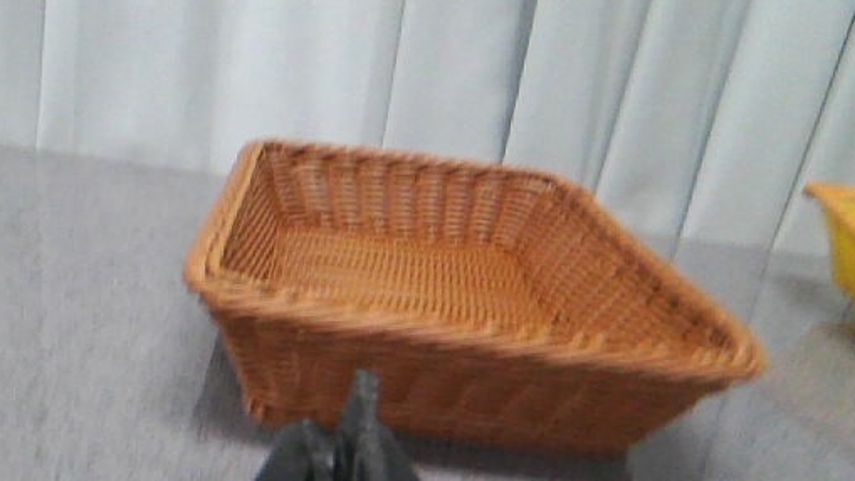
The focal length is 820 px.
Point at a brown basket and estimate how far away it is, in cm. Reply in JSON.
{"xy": [445, 286], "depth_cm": 52.7}
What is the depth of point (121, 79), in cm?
74.2
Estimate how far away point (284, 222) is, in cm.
59.4
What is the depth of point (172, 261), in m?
0.533
